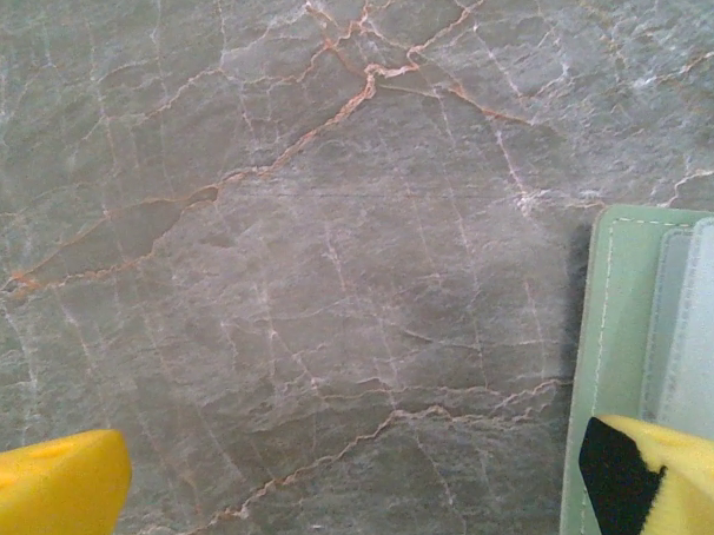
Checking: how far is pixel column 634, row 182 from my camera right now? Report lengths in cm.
11.1 centimeters
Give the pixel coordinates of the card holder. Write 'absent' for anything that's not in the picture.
column 619, row 363
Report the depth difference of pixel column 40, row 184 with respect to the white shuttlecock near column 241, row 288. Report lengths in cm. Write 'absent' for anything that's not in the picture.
absent
